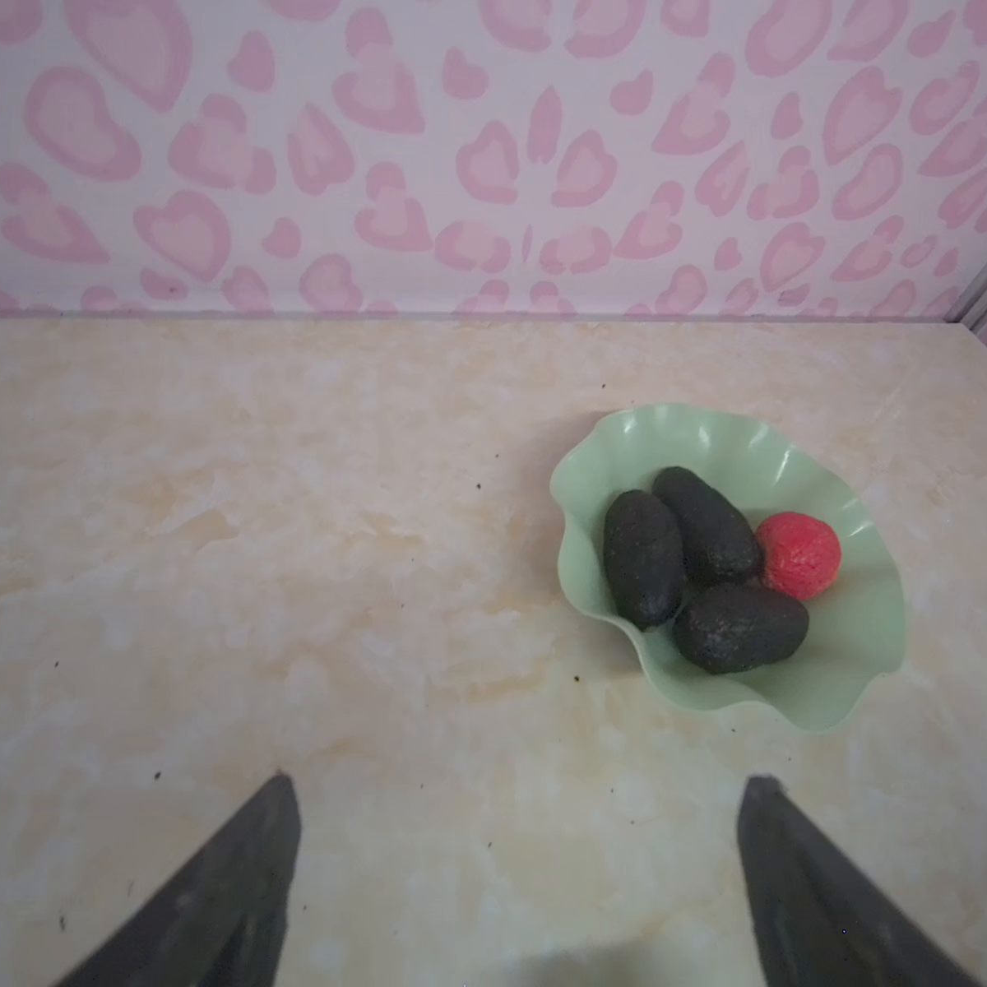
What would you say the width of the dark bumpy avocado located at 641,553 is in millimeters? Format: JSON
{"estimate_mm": 50}
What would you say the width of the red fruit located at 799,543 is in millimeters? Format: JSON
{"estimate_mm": 48}
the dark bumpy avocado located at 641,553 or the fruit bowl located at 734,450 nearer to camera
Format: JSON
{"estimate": "dark bumpy avocado"}
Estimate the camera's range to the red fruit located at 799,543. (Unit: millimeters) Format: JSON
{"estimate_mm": 359}
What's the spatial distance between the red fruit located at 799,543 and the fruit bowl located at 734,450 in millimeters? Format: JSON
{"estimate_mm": 90}
